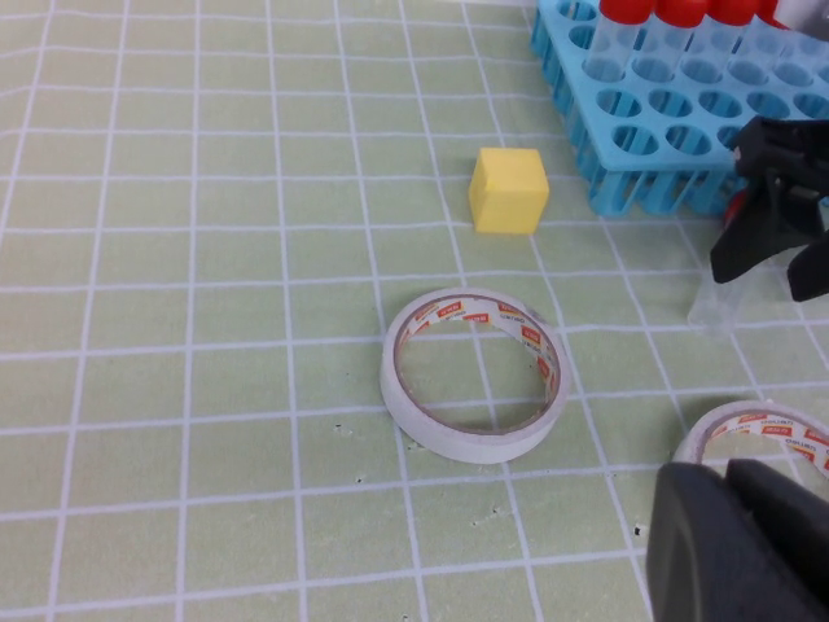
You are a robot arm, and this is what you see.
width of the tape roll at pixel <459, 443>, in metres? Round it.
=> Close to 0.09 metres.
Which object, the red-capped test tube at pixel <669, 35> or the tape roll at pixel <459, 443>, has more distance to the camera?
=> Probably the red-capped test tube.
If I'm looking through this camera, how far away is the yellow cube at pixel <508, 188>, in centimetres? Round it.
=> I'd say 45 centimetres.
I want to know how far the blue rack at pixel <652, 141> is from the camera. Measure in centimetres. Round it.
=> Around 47 centimetres.
